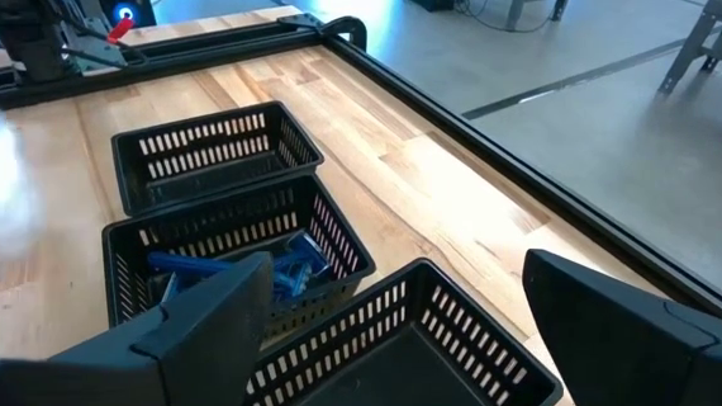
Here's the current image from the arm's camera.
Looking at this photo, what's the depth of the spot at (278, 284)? Roughly 28.3 cm
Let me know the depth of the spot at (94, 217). Roughly 36.0 cm
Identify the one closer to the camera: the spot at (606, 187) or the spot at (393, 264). The spot at (393, 264)
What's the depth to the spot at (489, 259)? Roughly 34.5 cm
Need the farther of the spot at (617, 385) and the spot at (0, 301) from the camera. The spot at (0, 301)
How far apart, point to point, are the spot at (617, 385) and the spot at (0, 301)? Roughly 37.8 cm
